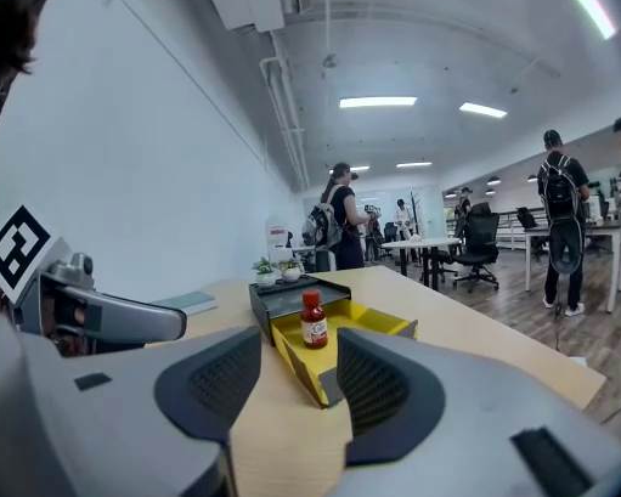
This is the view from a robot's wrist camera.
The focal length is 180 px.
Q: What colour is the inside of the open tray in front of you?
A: The inside of the tray is yellow.
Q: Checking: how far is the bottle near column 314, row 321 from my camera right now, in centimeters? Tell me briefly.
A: 31 centimetres or so.
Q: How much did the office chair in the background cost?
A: I can't tell the chair's price from this photo.
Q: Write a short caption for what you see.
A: Gripper facing a tabletop tray in a busy workspace
